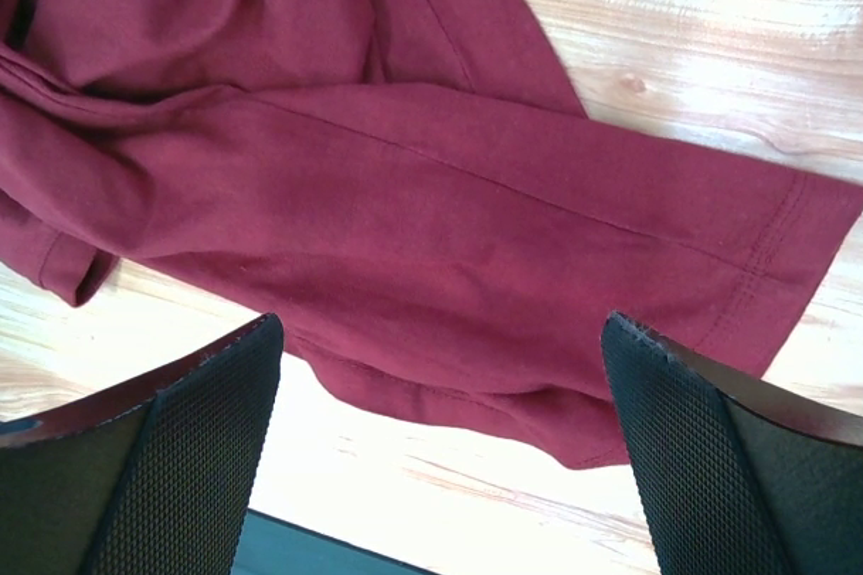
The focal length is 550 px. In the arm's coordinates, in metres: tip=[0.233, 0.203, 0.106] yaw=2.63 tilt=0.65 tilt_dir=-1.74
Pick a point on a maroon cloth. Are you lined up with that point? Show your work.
Maroon cloth: pixel (319, 119)
Going straight down, the gripper lands at: (489, 261)
Gap right in the image ≈ -0.065 m
Gap up in the image ≈ 0.054 m
Image right, in the arm's axes = (cos(yaw), sin(yaw)) = (cos(2.63), sin(2.63)) = (-0.872, 0.490)
Image up, in the arm's axes = (-sin(yaw), cos(yaw)) = (-0.490, -0.872)
Move = gap right × image right + gap up × image up = -0.065 × (-0.872, 0.490) + 0.054 × (-0.490, -0.872) = (0.030, -0.079) m
Goal = tip + move = (0.233, 0.203) + (0.030, -0.079) = (0.263, 0.124) m
Length of the move = √(0.030² + (-0.079)²) = 0.085 m
Lined up (within 0.02 m)? 0.085 ≥ 0.02, so no
